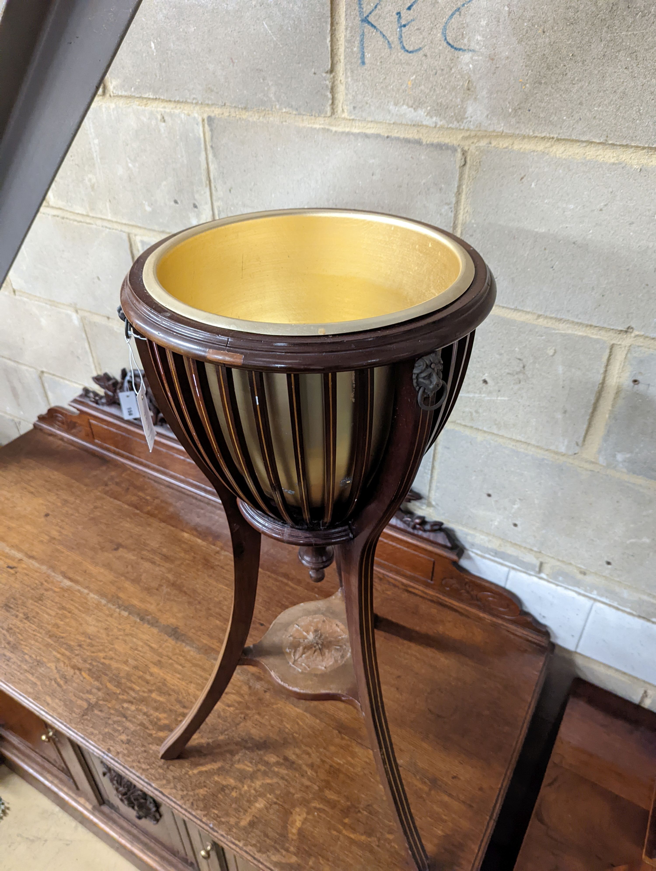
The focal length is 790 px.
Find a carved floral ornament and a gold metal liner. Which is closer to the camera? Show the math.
Carved floral ornament: at (132, 796), depth ≈ 91.2 cm
Gold metal liner: at (307, 272), depth ≈ 77.0 cm
Depths: 77.0 < 91.2
Closer: gold metal liner
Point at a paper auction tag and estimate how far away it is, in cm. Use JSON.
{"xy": [145, 415], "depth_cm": 70.5}
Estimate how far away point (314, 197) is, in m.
0.877
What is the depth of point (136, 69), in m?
0.914
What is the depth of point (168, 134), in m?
0.933
